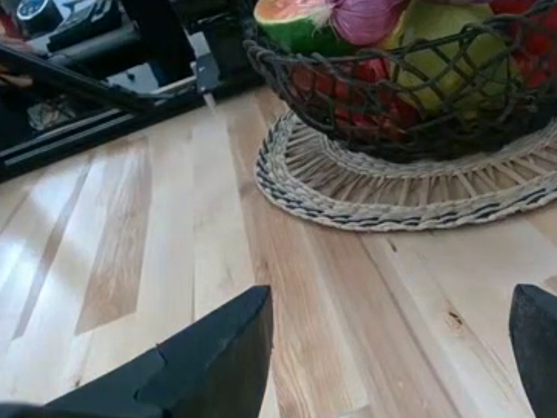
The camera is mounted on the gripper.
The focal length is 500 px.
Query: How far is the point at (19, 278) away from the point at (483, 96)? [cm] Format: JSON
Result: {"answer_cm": 42.1}
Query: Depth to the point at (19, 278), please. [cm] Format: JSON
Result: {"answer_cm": 47.6}
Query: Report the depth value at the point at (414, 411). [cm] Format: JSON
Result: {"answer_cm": 22.0}
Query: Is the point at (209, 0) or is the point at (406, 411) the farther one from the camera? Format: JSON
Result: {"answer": "point at (209, 0)"}
